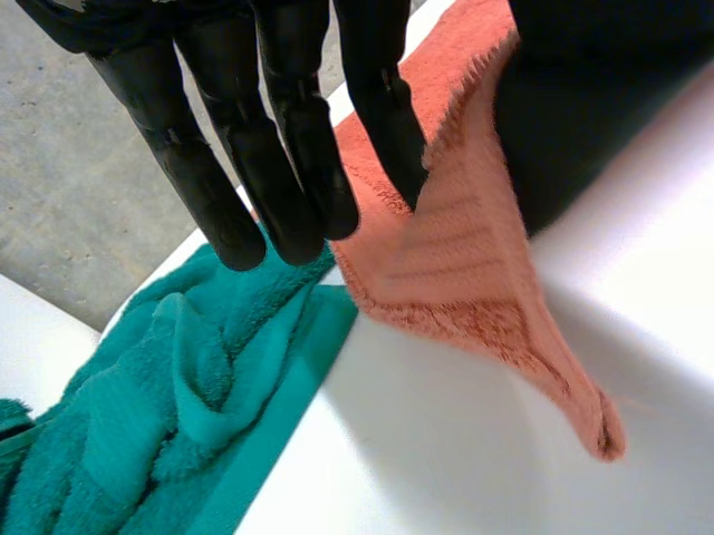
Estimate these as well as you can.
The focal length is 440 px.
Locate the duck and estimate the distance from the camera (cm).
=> No duck in view, so I can't say.
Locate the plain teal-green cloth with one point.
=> [146, 414]
